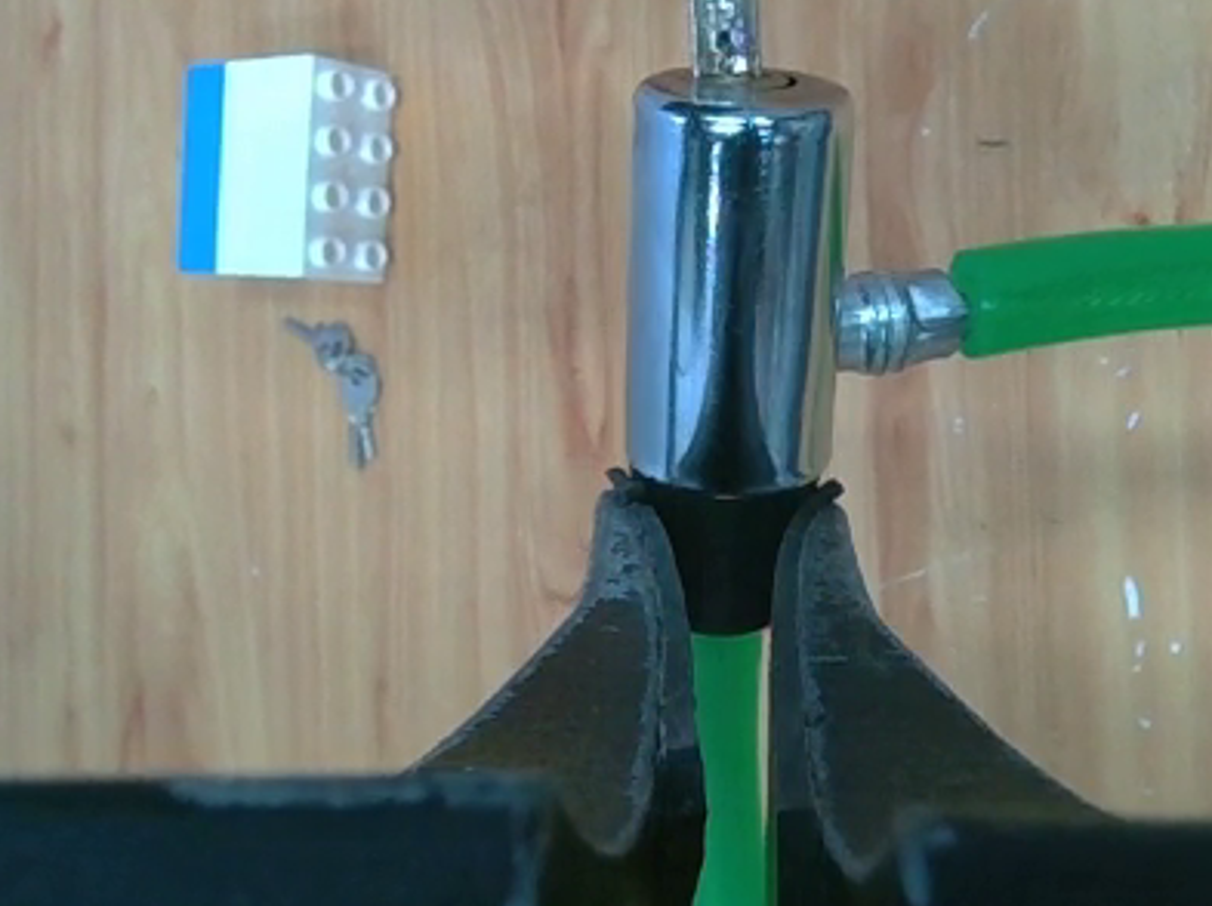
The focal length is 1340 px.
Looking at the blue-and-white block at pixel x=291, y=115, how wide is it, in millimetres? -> 65 mm
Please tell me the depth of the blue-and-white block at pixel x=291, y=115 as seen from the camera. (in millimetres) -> 383 mm
